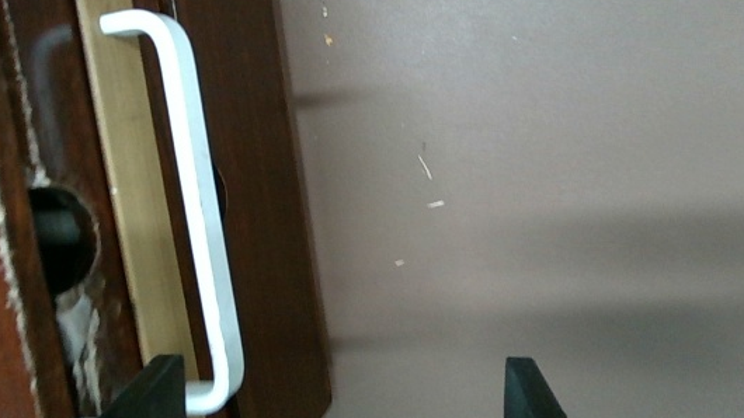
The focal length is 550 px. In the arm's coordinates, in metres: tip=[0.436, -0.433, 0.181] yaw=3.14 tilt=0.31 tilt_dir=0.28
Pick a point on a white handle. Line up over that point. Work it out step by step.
White handle: at (205, 396)
Spot straight below the gripper: (452, 212)
Gap right in the picture ≈ -0.072 m
Gap up in the picture ≈ -0.039 m
Picture right, in the arm's axes = (cos(yaw), sin(yaw)) = (cos(3.14), sin(3.14)) = (-1.000, 0.002)
Picture up, in the arm's axes = (-sin(yaw), cos(yaw)) = (-0.002, -1.000)
Move = gap right × picture right + gap up × picture up = -0.072 × (-1.000, 0.002) + (-0.039) × (-0.002, -1.000) = (0.072, 0.039) m
Target = tip + move = (0.436, -0.433) + (0.072, 0.039) = (0.508, -0.394) m
Length of the move = √(0.072² + 0.039²) = 0.082 m
Lined up already (within 0.02 m)? 0.082 ≥ 0.02, so no
